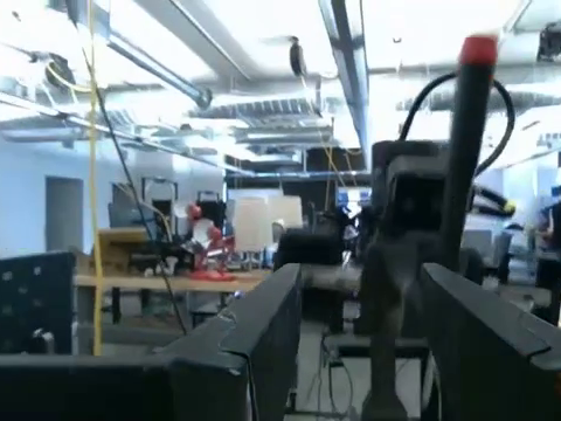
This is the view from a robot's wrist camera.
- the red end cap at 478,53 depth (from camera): 15.2 cm
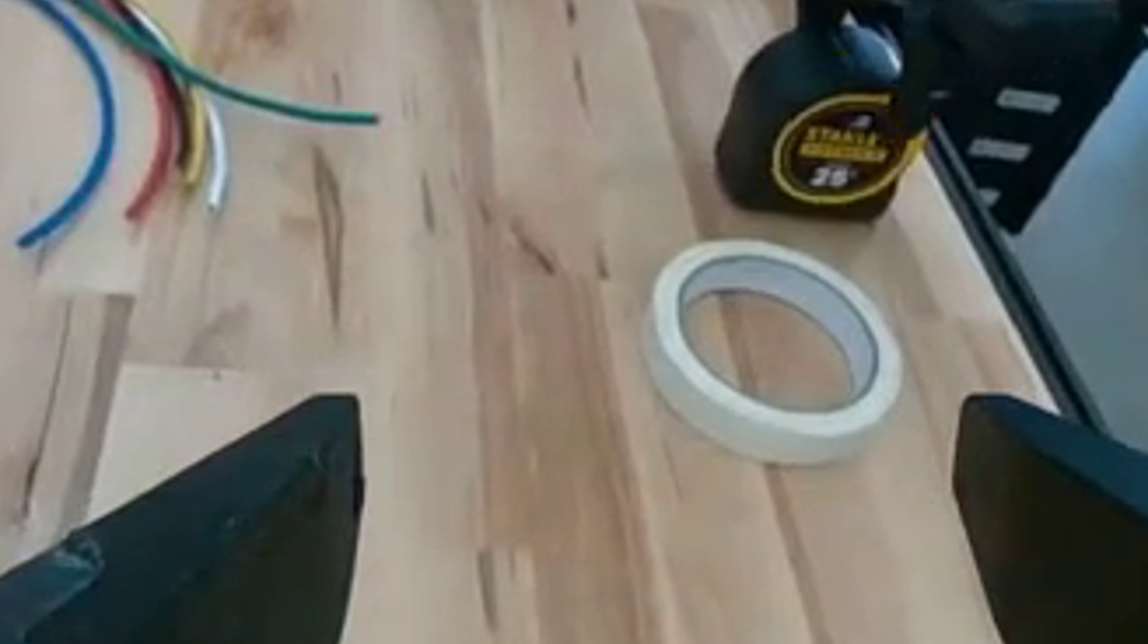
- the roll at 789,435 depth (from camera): 39.9 cm
